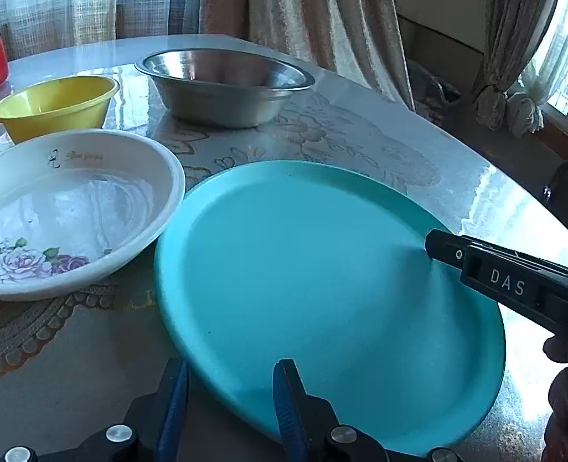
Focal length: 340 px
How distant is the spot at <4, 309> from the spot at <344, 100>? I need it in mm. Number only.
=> 482
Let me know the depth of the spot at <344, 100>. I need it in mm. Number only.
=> 478
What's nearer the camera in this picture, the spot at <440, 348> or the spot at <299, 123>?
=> spot at <440, 348>
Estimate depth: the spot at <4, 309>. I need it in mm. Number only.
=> 117
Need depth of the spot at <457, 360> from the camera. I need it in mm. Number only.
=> 153
